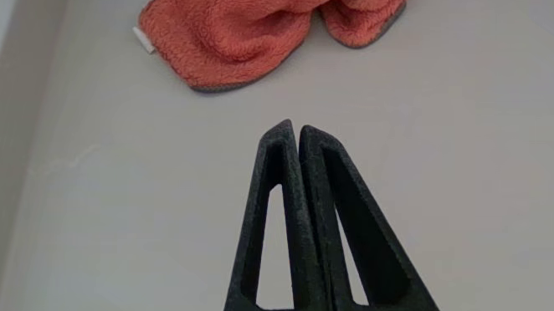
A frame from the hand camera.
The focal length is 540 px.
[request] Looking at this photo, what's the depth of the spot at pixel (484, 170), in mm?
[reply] about 326 mm
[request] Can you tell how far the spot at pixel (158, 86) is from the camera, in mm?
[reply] about 350 mm
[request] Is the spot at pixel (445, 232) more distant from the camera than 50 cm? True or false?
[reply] false
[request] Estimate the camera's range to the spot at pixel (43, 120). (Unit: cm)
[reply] about 33.4 cm
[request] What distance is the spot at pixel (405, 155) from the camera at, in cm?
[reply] about 32.9 cm
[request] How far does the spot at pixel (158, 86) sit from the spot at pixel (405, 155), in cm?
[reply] about 16.3 cm
